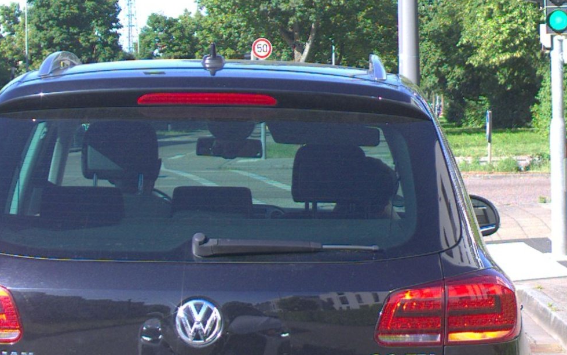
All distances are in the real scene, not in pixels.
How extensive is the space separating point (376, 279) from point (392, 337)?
14 cm

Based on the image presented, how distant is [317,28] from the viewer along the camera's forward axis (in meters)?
69.7

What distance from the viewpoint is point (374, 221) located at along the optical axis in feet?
16.1

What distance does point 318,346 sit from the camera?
4.75 m

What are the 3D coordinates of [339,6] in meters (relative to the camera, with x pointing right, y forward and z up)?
(1.94, 68.95, 5.90)

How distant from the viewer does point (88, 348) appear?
4.77 meters

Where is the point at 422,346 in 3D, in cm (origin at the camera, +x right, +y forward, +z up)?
(34, 489, -41)

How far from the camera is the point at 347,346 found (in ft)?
15.6

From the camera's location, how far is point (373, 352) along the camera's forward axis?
4.75 m

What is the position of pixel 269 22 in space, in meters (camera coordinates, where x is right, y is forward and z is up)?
(-0.48, 68.90, 5.35)

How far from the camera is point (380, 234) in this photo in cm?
496

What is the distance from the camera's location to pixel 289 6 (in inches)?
2714

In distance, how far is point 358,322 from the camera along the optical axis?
4.74m
